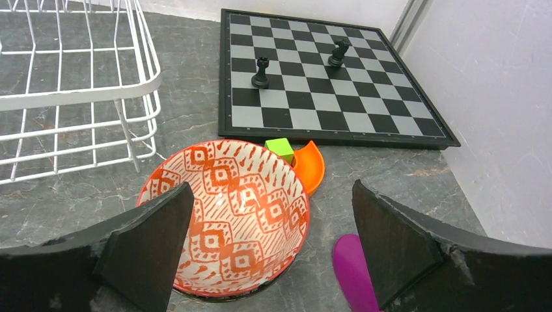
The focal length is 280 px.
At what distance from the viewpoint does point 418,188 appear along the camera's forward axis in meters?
0.331

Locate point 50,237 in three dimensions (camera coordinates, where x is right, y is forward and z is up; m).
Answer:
(-0.183, 0.227, -0.066)

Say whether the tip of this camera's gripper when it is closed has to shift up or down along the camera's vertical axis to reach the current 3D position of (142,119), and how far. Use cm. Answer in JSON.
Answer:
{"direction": "up", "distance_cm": 4.6}

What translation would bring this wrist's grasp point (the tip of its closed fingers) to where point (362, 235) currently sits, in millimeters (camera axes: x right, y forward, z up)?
(43, -18, -20)

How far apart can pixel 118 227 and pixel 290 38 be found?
44.9cm

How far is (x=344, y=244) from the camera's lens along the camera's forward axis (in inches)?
10.28

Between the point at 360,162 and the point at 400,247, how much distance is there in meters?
0.258

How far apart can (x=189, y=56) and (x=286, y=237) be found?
0.332m

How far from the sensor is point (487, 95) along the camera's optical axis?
36.6cm

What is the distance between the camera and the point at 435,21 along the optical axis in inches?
18.62

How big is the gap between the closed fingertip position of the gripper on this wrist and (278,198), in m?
0.081

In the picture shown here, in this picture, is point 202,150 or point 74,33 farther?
point 74,33

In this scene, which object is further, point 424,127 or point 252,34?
point 252,34

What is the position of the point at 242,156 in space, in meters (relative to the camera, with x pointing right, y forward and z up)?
(-0.026, 0.232, 0.000)

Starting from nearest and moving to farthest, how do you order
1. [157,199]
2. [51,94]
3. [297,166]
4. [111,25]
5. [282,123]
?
[157,199] < [51,94] < [297,166] < [282,123] < [111,25]

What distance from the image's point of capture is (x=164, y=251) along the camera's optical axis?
110 mm

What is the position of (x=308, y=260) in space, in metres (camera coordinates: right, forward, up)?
(0.030, 0.251, -0.093)

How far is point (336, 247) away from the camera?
0.260m

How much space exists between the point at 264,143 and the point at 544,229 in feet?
0.997

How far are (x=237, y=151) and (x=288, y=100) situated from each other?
0.155 metres

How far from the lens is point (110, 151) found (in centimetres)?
29.0

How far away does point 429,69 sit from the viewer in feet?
1.565

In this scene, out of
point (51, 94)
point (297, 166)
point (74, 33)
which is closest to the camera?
point (51, 94)

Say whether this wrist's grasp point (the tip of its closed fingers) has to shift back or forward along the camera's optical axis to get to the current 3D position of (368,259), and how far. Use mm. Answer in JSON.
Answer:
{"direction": "back", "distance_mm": 26}

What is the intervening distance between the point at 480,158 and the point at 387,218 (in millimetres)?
350

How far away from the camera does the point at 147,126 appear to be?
32.1 centimetres
